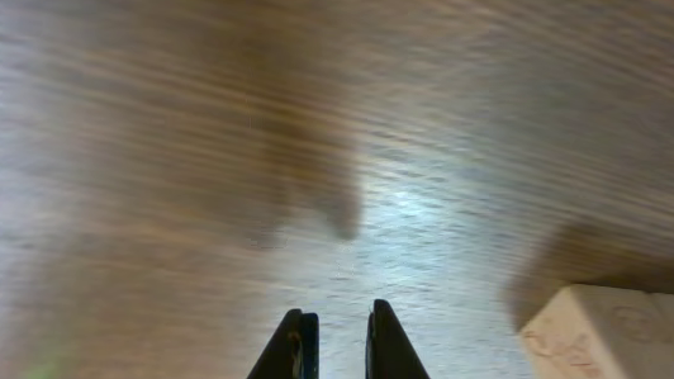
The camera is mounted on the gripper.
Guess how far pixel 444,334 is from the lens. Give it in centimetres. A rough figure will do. approximately 13cm
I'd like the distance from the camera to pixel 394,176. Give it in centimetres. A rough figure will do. approximately 9cm
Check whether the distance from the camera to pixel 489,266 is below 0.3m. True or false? true
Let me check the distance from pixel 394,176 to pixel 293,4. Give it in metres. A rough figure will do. approximately 0.04m
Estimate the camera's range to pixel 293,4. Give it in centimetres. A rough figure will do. approximately 7cm
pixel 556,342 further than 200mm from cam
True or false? false
